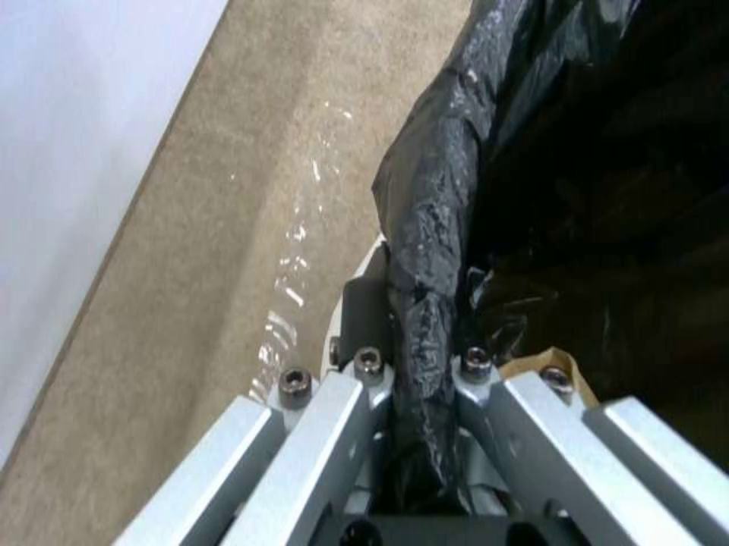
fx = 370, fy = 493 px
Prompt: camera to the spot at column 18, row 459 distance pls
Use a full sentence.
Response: From where the picture was taken, the spot at column 18, row 459 is about 14 inches away.

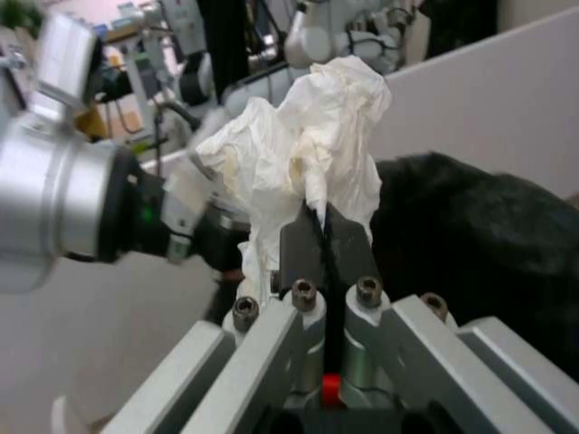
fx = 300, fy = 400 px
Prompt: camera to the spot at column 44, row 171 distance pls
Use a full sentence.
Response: From where the picture was taken, the spot at column 44, row 171 is about 8 inches away.

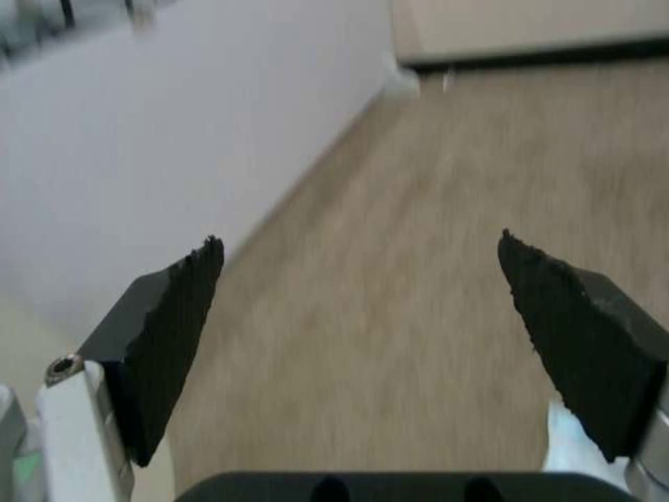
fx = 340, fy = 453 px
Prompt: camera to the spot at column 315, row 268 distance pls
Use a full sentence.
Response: From where the picture was taken, the spot at column 315, row 268 is about 26 inches away.

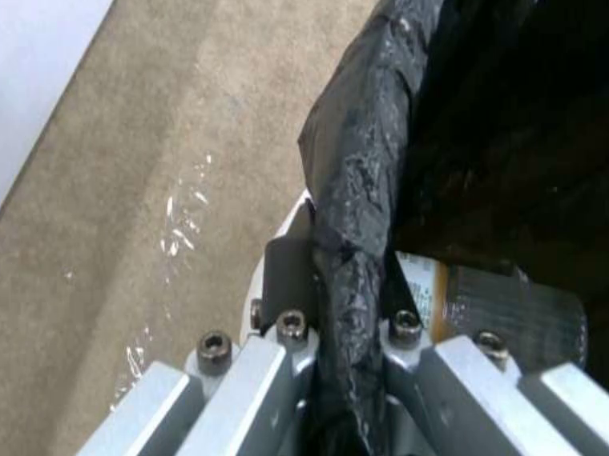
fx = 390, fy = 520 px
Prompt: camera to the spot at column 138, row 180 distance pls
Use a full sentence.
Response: From where the picture was taken, the spot at column 138, row 180 is about 20 inches away.

